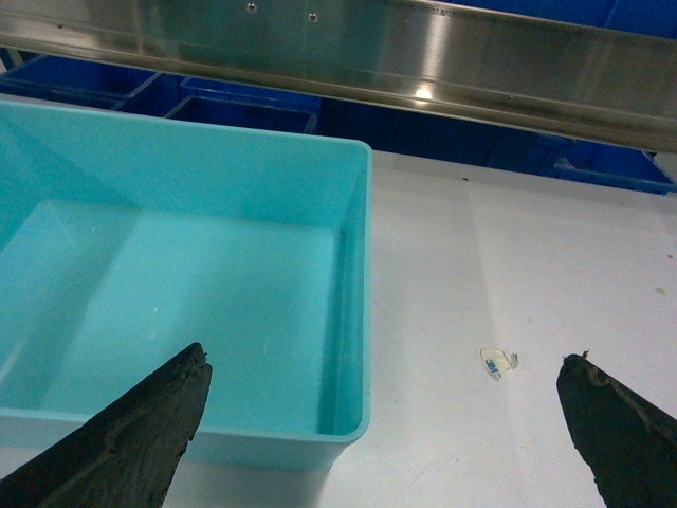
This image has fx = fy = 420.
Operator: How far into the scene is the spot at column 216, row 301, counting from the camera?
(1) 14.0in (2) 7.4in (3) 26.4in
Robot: (1)
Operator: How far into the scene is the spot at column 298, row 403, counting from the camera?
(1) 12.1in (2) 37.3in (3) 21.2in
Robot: (1)
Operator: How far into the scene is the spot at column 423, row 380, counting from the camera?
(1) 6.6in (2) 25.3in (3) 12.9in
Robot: (3)
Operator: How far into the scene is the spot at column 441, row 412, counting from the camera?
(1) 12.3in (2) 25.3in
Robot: (1)
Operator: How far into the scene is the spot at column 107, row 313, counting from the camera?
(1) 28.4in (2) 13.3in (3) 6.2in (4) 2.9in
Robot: (2)
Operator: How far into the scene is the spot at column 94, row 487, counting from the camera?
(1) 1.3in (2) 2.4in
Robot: (2)
